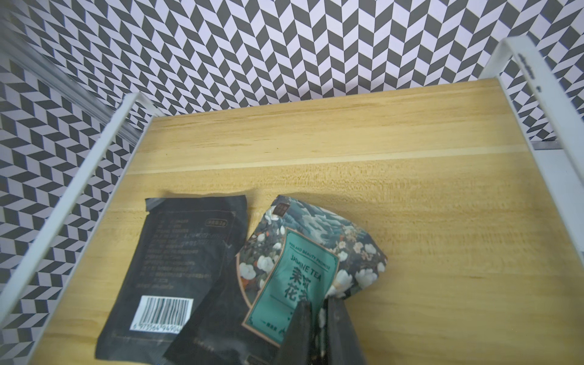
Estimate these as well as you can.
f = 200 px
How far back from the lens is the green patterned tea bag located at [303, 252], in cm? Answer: ~10.3cm
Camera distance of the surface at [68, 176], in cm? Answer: ~46.3cm
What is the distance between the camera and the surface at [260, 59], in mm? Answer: ~357mm
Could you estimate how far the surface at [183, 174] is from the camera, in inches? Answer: ~6.1in
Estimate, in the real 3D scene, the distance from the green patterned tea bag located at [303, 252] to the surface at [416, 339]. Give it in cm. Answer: ~6.0cm
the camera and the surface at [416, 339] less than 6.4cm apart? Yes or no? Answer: no
